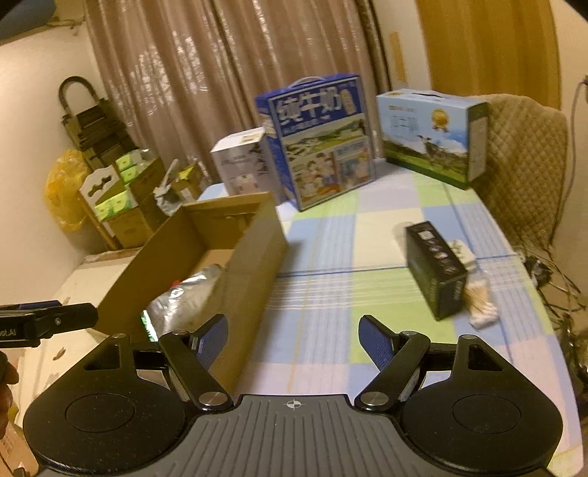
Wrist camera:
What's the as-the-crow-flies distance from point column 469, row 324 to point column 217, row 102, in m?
~1.756 m

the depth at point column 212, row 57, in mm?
~1295 mm

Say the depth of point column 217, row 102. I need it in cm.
~151.1 cm

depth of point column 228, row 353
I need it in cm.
~33.4 cm

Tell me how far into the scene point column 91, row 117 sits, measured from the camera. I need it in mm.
~1411 mm

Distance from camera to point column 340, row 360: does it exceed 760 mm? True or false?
False

